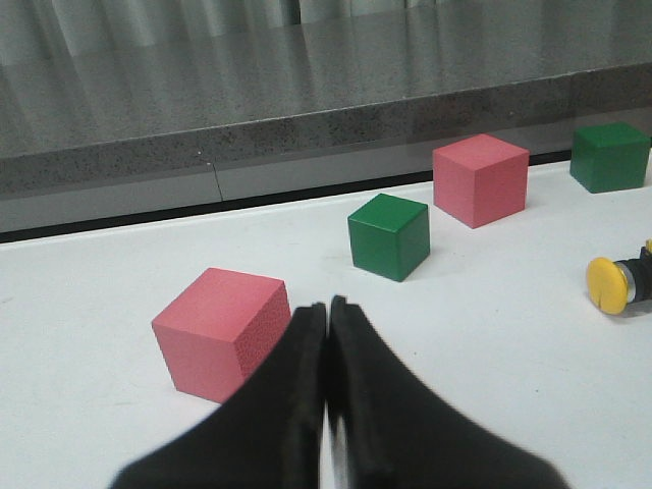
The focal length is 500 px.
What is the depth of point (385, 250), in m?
0.393
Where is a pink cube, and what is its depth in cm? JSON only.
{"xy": [220, 330], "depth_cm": 29.4}
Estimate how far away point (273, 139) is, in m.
0.509
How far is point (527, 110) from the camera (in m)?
0.510
